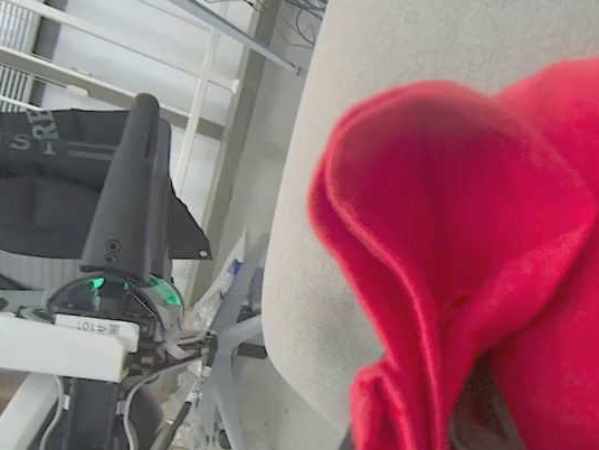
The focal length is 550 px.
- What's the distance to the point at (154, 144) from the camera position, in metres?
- Maybe 0.28 metres.
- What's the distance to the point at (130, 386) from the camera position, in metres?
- Maybe 0.26 metres.
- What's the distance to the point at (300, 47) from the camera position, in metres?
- Maybe 1.94 metres.
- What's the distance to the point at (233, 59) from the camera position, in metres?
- Maybe 2.22 metres.
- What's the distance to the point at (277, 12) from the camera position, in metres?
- Maybe 1.93 metres.
